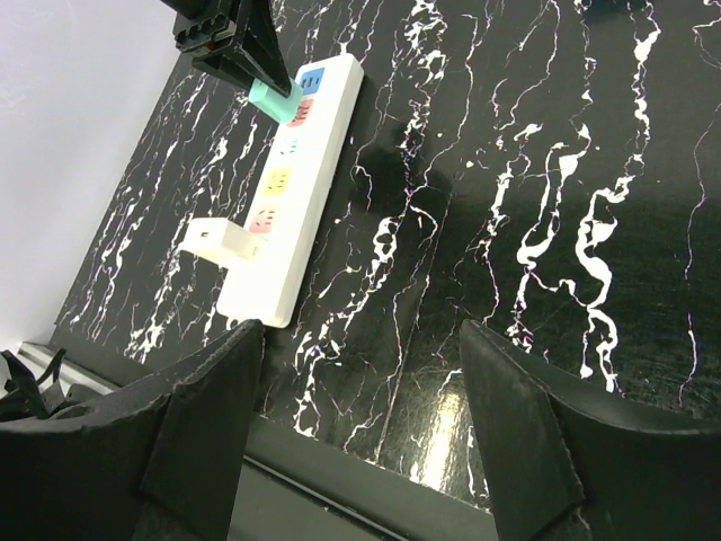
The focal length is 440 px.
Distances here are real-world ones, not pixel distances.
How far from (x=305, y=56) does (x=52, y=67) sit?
422mm

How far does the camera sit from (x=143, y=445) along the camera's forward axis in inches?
2.77

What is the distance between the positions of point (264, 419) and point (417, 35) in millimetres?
423

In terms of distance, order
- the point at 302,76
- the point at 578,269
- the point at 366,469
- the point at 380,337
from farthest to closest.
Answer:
the point at 302,76 > the point at 380,337 > the point at 366,469 > the point at 578,269

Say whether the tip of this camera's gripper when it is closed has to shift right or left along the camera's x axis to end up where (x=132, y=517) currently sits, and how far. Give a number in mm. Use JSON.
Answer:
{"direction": "left", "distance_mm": 35}

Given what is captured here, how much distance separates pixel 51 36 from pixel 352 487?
0.782 m

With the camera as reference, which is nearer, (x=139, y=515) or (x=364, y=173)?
(x=139, y=515)

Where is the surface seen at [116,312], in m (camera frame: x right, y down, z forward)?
(-0.331, 0.050, 0.584)

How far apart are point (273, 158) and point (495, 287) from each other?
0.279 meters

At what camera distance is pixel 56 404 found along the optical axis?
459 millimetres

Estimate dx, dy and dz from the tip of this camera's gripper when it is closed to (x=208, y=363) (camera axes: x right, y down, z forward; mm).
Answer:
(-35, 2, -45)

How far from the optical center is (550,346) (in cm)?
29.6

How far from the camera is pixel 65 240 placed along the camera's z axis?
2.364ft

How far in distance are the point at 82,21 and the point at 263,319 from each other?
64.4cm

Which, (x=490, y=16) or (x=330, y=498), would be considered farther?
(x=490, y=16)

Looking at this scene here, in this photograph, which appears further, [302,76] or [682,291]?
[302,76]

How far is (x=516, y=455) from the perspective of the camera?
9.5 cm

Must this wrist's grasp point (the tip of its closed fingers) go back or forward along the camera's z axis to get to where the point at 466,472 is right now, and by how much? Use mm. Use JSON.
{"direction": "forward", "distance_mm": 146}

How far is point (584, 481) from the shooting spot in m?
0.066

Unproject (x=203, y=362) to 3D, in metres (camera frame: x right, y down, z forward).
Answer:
(-0.039, 0.021, 0.105)

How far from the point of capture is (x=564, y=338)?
0.960ft

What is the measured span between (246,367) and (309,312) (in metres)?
0.286

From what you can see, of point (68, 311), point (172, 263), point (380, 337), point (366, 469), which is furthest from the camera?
point (68, 311)

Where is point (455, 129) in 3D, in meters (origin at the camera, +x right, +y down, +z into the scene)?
(0.083, -0.133, 0.401)

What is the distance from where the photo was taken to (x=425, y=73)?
447 mm

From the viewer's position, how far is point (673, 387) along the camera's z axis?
0.254m

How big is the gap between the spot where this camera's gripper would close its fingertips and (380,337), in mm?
219
